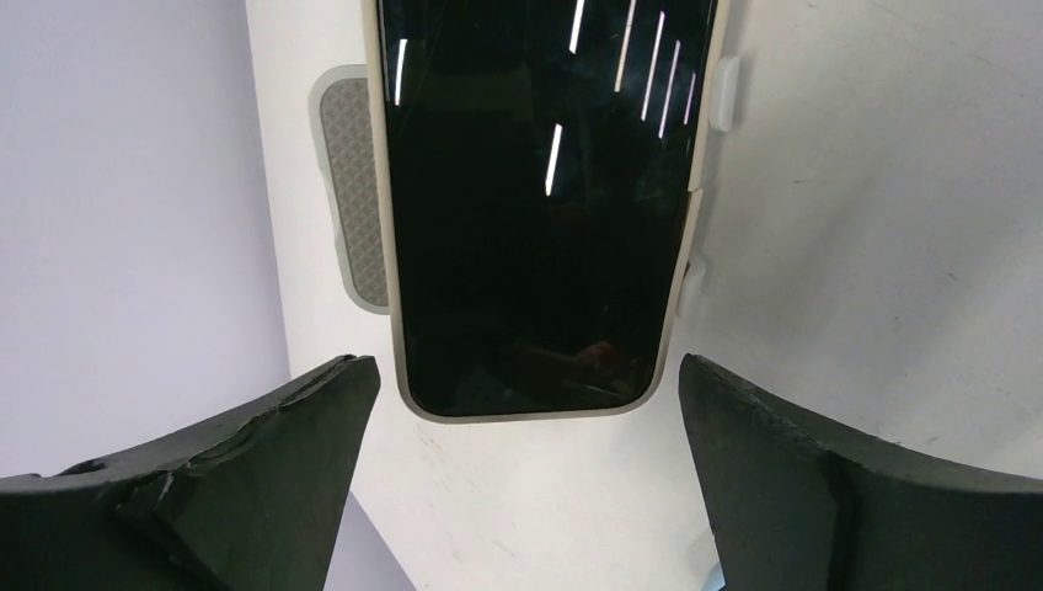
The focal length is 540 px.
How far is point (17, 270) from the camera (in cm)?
36.0
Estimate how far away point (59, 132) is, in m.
0.324
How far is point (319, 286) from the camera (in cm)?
42.2
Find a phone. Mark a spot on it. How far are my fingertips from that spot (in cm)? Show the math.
Where the fingertips would meet: at (523, 367), depth ≈ 14.9 cm
Phone: at (538, 95), depth ≈ 11.8 cm
Ahead = object depth - fingertip depth = 11.8 - 14.9 = -3.1 cm
Right of the fingertips ≈ 0.4 cm
Down from the fingertips ≈ -6.4 cm
Straight-line distance = sqrt(ahead^2 + right^2 + down^2) = sqrt((-3.1)^2 + 0.4^2 + (-6.4)^2) = 7.1 cm
